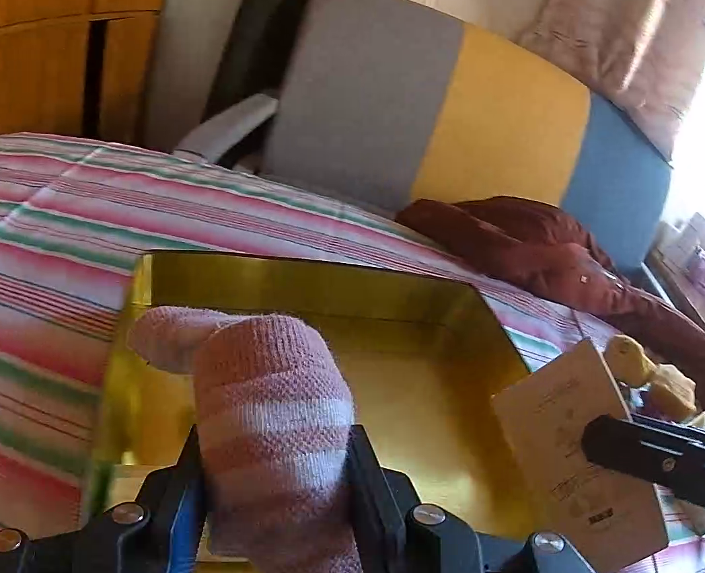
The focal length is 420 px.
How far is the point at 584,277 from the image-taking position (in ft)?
1.626

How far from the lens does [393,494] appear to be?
0.288 ft

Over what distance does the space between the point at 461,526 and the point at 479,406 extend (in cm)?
25.9

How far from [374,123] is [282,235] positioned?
638mm

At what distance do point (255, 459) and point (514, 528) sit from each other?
0.780 ft

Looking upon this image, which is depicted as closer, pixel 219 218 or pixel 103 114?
pixel 219 218

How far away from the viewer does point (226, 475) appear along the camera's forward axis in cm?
8.8

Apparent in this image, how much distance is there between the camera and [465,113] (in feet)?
3.020

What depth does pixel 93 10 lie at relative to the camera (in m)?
0.699

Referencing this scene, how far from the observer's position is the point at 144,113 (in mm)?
1176

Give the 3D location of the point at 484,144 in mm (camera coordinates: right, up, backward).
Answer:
(331, 346, -943)

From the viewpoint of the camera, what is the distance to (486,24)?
101.1 cm

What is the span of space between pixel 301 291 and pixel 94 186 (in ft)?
0.917

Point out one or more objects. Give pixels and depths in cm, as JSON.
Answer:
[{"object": "gold tin tray", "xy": [320, 285], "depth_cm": 31.9}, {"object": "box", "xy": [576, 448], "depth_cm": 14.3}]

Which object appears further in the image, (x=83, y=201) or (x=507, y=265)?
(x=507, y=265)

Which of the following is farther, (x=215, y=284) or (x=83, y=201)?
(x=83, y=201)

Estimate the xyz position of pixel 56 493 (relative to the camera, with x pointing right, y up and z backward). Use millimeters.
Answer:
(-151, -108, -155)

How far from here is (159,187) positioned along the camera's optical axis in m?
0.422
